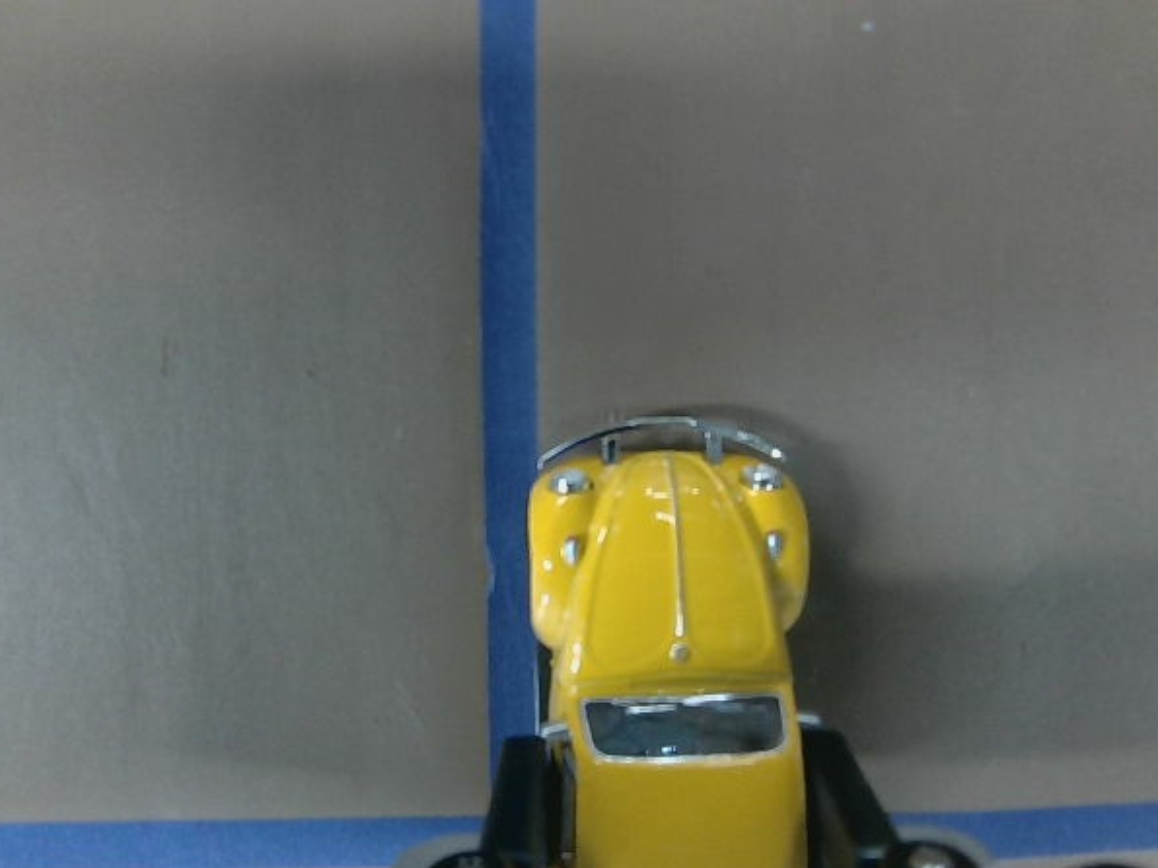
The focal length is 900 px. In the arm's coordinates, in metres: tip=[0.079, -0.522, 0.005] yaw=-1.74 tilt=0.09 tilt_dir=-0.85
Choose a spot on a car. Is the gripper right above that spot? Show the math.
Car: pixel (674, 623)
Spot straight below the gripper: (670, 794)
Error right in the picture ≈ -0.002 m
Error up in the picture ≈ 0.034 m
Picture right, in the arm's axes = (cos(yaw), sin(yaw)) = (cos(-1.74), sin(-1.74)) = (-0.168, -0.986)
Picture up, in the arm's axes = (-sin(yaw), cos(yaw)) = (0.986, -0.168)
Move = error right × picture right + error up × picture up = -0.002 × (-0.168, -0.986) + 0.034 × (0.986, -0.168) = (0.034, -0.004) m
New position = tip + move = (0.079, -0.522) + (0.034, -0.004) = (0.113, -0.526) m
Length of the move = √(0.034² + (-0.004)²) = 0.034 m
Lined up (within 0.02 m)? 0.034 ≥ 0.02, so no
